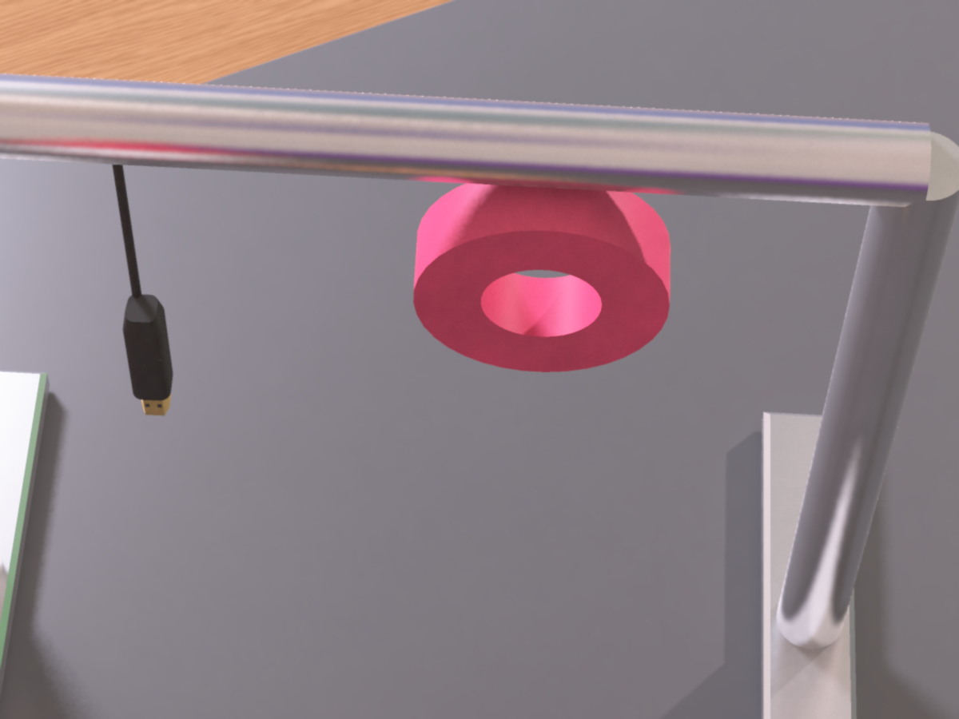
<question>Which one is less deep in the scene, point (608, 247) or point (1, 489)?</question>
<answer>Point (608, 247)</answer>
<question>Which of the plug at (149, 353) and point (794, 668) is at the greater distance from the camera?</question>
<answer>Point (794, 668)</answer>
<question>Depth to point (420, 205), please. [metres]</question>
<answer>Approx. 1.043 metres</answer>
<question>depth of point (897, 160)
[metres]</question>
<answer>Approx. 0.718 metres</answer>
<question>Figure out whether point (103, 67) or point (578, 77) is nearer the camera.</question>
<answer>Point (578, 77)</answer>
